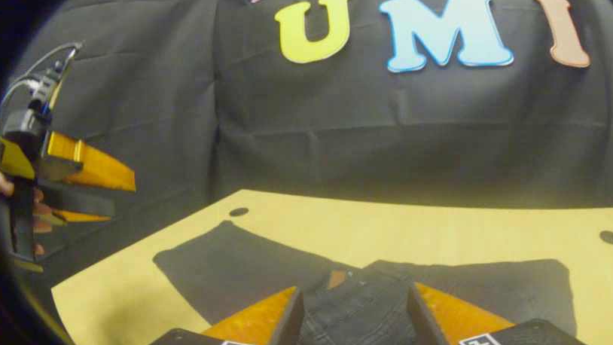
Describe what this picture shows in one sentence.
A piece of dark fabric lies on a pale table in front of a black curtain with big letters on it, with a gripper's fingers at the bottom and another hand-held gripper on the left.
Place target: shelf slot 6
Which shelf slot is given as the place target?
Shelf slot 6
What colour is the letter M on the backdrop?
The letter M is light blue.
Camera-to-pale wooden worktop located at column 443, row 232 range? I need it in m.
0.419 m
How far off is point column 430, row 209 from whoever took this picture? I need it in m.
0.536 m
